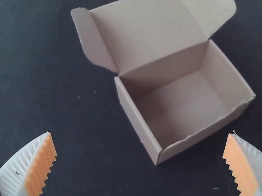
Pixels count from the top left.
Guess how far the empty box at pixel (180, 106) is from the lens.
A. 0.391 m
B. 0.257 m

A

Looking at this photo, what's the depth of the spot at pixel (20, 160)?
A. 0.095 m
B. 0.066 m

A

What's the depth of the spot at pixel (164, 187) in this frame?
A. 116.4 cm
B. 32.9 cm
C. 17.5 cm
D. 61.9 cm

B

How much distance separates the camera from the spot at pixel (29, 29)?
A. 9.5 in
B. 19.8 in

B

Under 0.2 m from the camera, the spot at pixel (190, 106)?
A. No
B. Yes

A

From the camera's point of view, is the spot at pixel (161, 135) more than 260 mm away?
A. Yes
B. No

A

